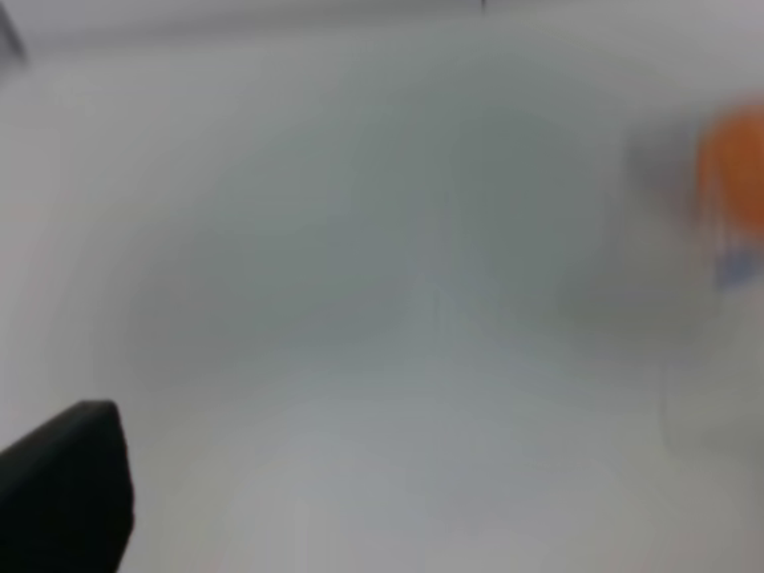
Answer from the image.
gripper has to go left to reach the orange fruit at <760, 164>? No
